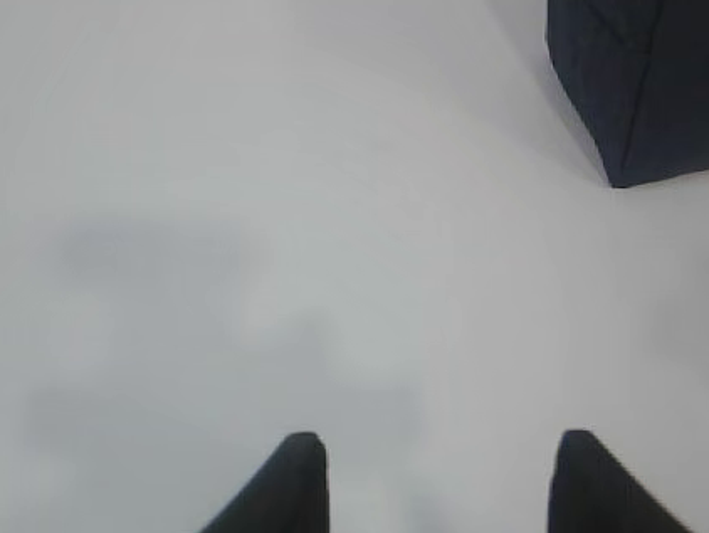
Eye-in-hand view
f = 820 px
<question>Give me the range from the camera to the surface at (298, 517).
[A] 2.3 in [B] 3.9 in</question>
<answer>B</answer>
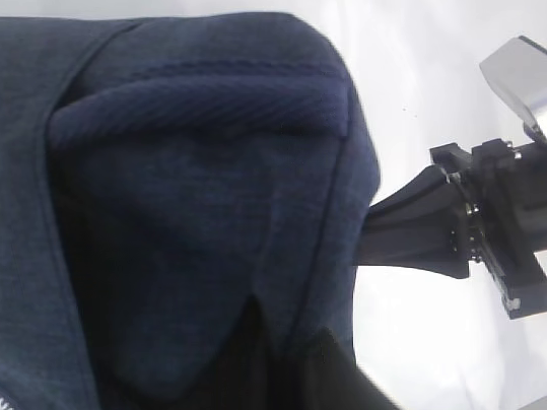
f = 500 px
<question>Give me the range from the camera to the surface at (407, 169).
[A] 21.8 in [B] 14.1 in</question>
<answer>A</answer>
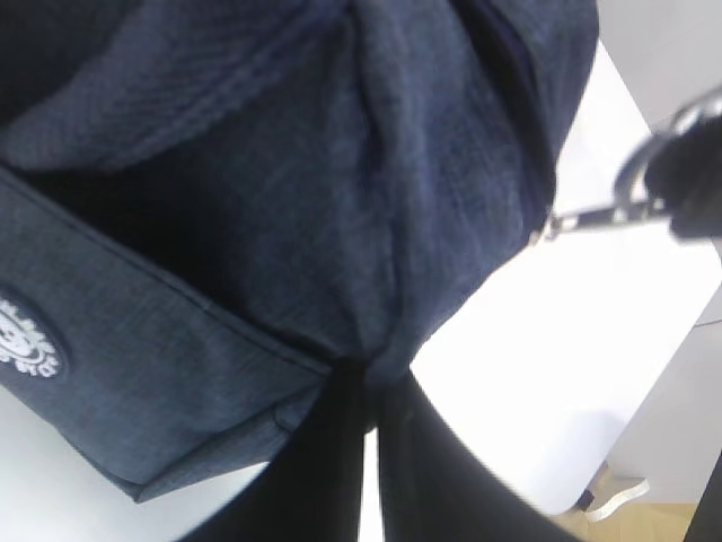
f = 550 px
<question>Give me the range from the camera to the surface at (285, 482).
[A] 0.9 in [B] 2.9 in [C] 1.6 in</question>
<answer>B</answer>
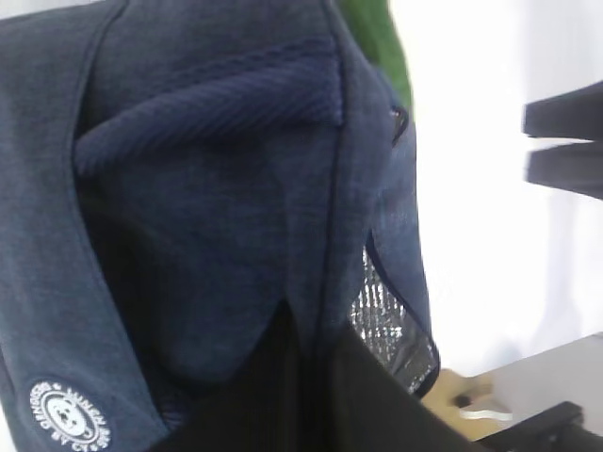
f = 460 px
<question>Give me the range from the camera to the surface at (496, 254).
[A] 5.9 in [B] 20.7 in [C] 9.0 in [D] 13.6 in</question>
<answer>B</answer>
